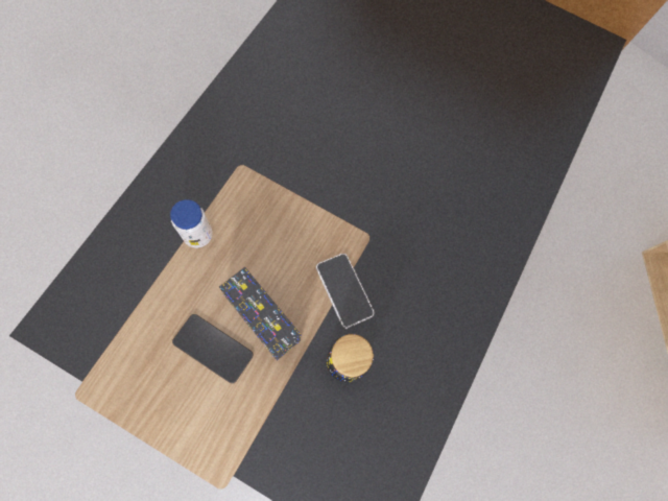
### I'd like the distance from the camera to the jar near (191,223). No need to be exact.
The jar near (191,223) appears at a camera distance of 93 centimetres.

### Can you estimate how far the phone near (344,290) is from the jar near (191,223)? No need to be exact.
The phone near (344,290) lies at a distance from the jar near (191,223) of about 34 centimetres.

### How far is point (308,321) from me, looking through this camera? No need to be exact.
The z-distance from the camera to point (308,321) is 101 centimetres.

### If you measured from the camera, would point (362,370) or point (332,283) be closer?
When point (362,370) and point (332,283) are compared by distance to the camera, the closer is point (362,370).

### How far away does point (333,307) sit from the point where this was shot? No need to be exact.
The camera sees point (333,307) at a depth of 103 centimetres.

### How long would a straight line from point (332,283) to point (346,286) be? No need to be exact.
A string stretched from point (332,283) to point (346,286) would measure 3 centimetres.

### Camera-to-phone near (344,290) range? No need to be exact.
The phone near (344,290) lies at roughly 103 centimetres from the camera.

